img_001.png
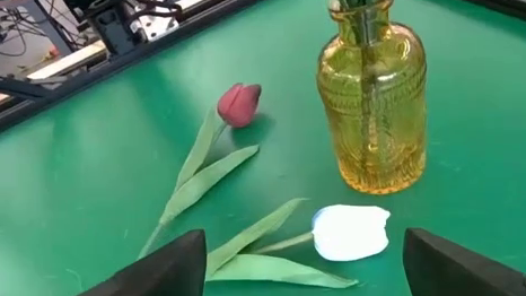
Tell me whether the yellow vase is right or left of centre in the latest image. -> Right.
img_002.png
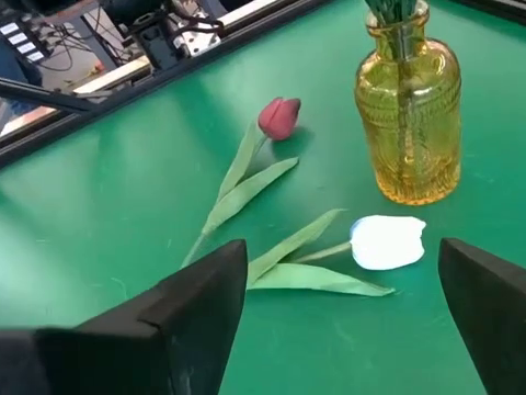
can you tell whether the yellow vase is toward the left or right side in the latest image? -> Right.
